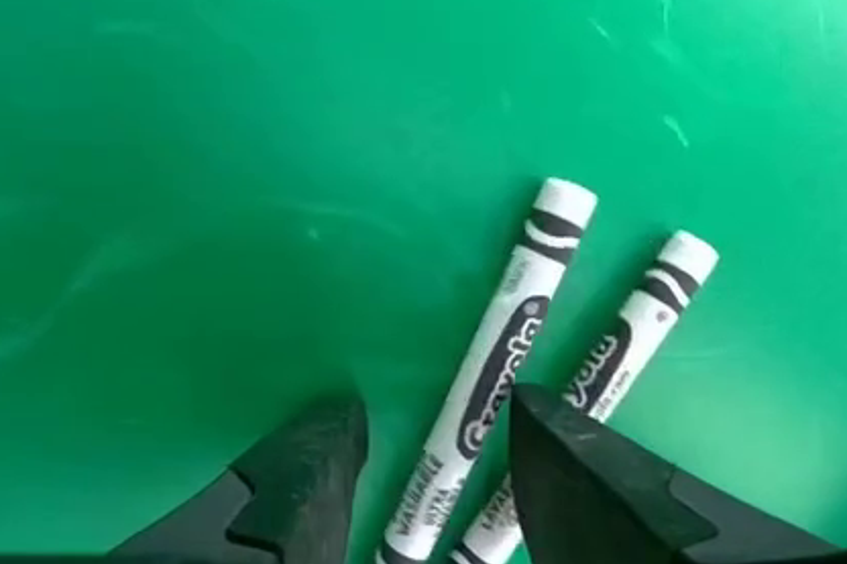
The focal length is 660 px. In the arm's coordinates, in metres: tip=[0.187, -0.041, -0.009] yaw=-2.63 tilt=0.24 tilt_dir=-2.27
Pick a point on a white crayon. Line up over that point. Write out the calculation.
White crayon: pixel (562, 202)
Spot straight below the gripper: (444, 418)
Offset right in the image ≈ 0.020 m
Offset up in the image ≈ 0.035 m
Image right, in the arm's axes = (cos(yaw), sin(yaw)) = (cos(-2.63), sin(-2.63)) = (-0.872, -0.490)
Image up, in the arm's axes = (-sin(yaw), cos(yaw)) = (0.490, -0.872)
Move = offset right * image right + offset up * image up = 0.020 * (-0.872, -0.490) + 0.035 * (0.490, -0.872) = (0.000, -0.040) m
New position = tip + move = (0.187, -0.041) + (0.000, -0.040) = (0.187, -0.081) m
Distance to move = sqrt(0.000^2 + (-0.040)^2) = 0.040 m
Lined up already (within 0.02 m)? 0.040 >= 0.02, so no
